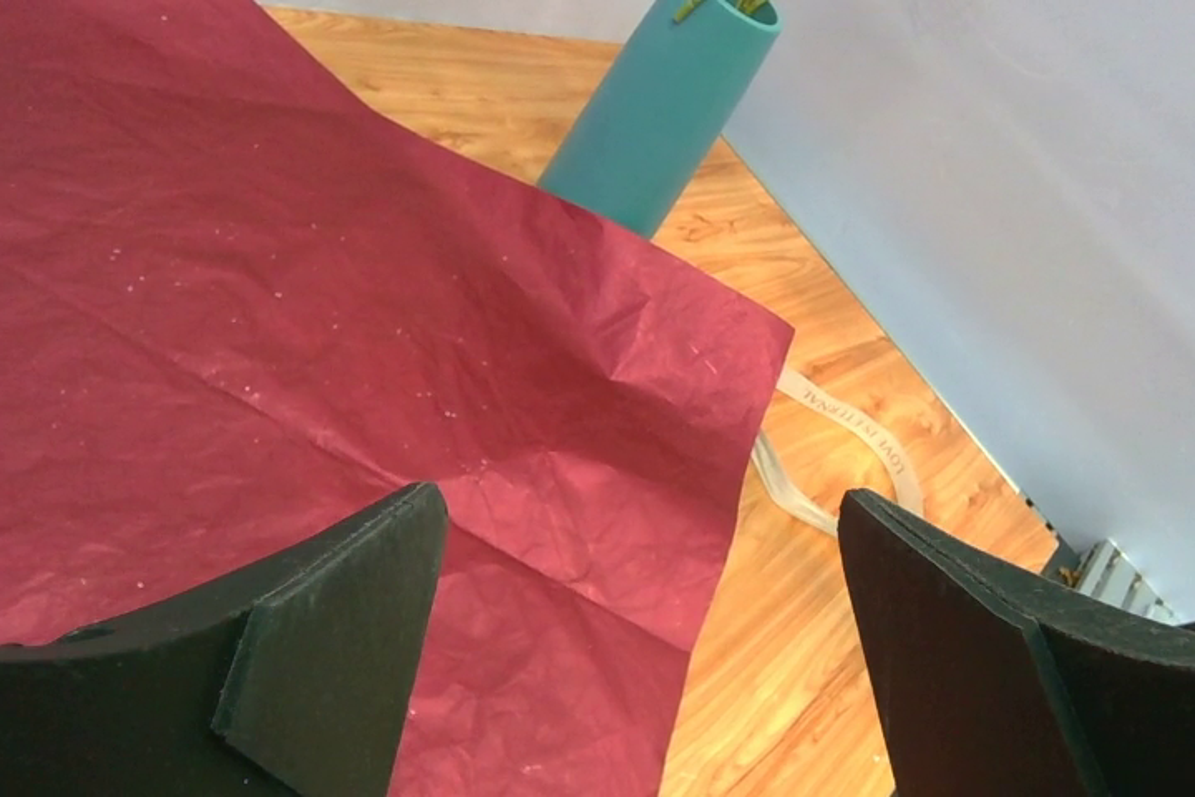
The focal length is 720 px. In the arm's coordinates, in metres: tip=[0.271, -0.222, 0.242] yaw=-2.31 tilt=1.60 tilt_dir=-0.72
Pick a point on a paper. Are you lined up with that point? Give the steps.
Paper: at (273, 316)
Spot straight below the gripper: (392, 767)
Error right in the image ≈ -0.121 m
Error up in the image ≈ 0.210 m
Image right, in the arm's axes = (cos(yaw), sin(yaw)) = (cos(-2.31), sin(-2.31)) = (-0.674, -0.739)
Image up, in the arm's axes = (-sin(yaw), cos(yaw)) = (0.739, -0.674)
Move = error right · image right + error up · image up = -0.121 · (-0.674, -0.739) + 0.210 · (0.739, -0.674) = (0.237, -0.052) m
New position = tip + move = (0.271, -0.222) + (0.237, -0.052) = (0.508, -0.274) m
Distance to move = √(0.237² + (-0.052)²) = 0.243 m
Lined up (within 0.02 m)? 0.243 ≥ 0.02, so no
